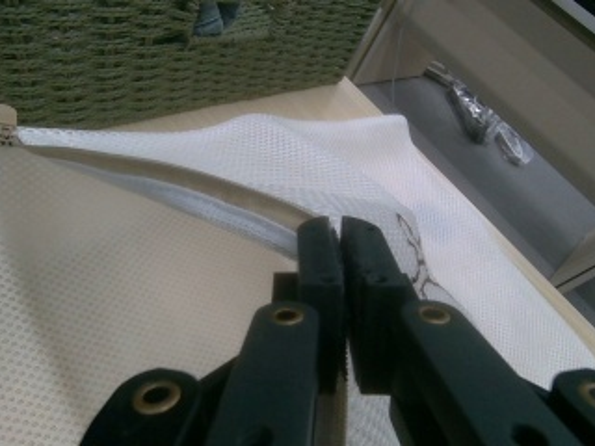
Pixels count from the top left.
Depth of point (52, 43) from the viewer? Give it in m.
Approx. 0.249 metres

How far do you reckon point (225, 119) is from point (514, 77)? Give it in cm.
Approx. 140.4 centimetres

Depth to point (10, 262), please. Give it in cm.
Approx. 18.9 centimetres

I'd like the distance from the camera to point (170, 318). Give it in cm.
Approx. 23.7 centimetres

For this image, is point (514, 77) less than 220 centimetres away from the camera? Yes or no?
Yes

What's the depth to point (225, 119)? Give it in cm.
Approx. 38.1 centimetres

